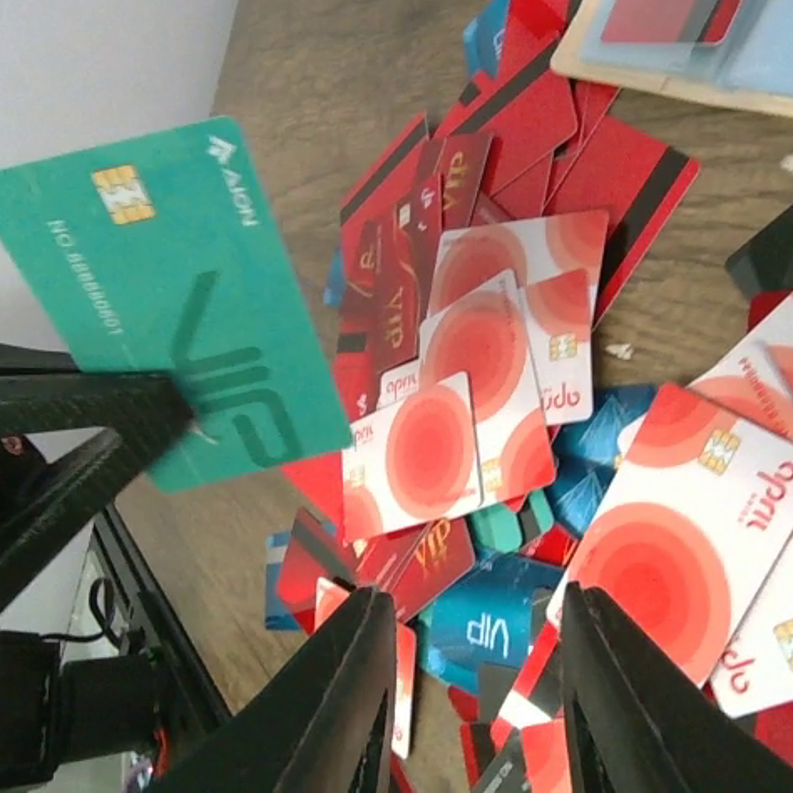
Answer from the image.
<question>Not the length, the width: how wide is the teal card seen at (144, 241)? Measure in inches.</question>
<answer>2.1</answer>
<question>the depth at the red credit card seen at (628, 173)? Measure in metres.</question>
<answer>0.229</answer>
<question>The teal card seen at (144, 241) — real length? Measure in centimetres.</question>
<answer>8.4</answer>
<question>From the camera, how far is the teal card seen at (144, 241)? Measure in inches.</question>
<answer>5.4</answer>
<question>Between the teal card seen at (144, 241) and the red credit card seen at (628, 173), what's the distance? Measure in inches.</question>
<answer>6.4</answer>
